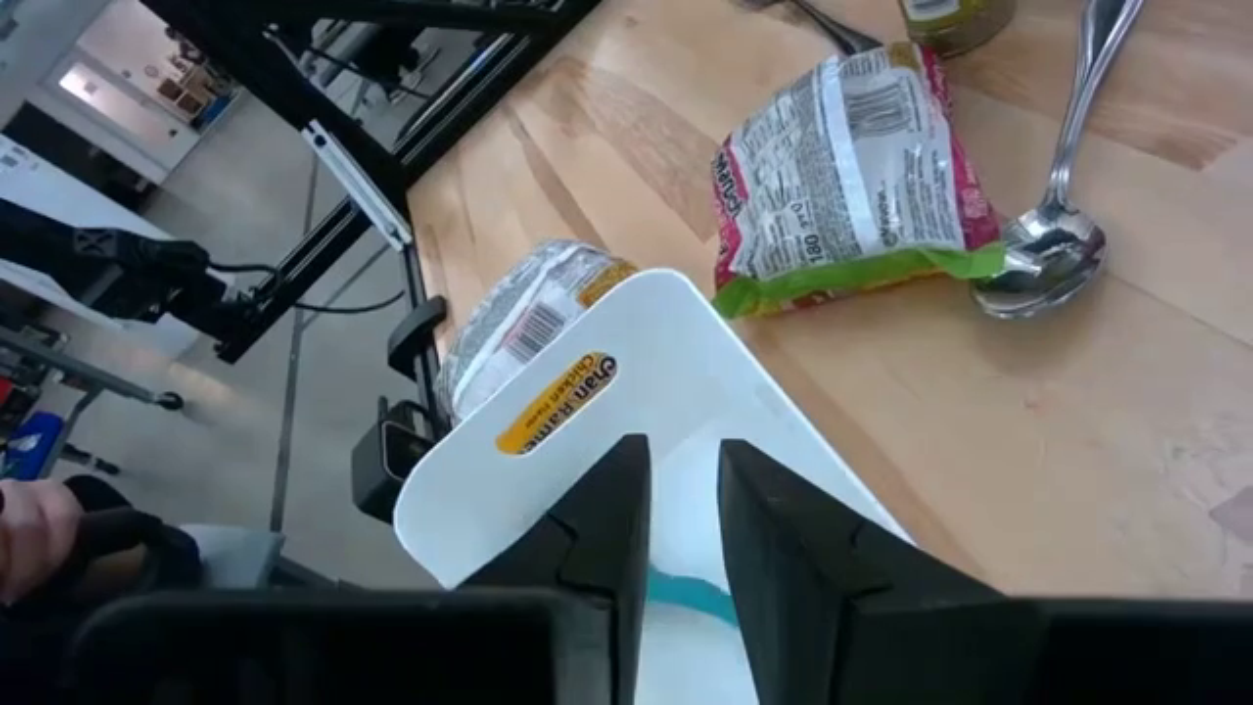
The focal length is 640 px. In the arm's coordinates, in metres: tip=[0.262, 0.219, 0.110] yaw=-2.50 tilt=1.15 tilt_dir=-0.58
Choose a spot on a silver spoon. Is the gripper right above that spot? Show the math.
Silver spoon: at (1054, 237)
Spot straight below the gripper: (917, 630)
Error right in the image ≈ 0.078 m
Error up in the image ≈ 0.104 m
Image right, in the arm's axes = (cos(yaw), sin(yaw)) = (cos(-2.50), sin(-2.50)) = (-0.801, -0.598)
Image up, in the arm's axes = (-sin(yaw), cos(yaw)) = (0.598, -0.801)
Move = error right · image right + error up · image up = 0.078 · (-0.801, -0.598) + 0.104 · (0.598, -0.801) = (0.000, -0.130) m
New position = tip + move = (0.262, 0.219) + (0.000, -0.130) = (0.262, 0.089) m
Length of the move = √(0.000² + (-0.130)²) = 0.130 m
Lined up (within 0.02 m)? 0.130 ≥ 0.02, so no
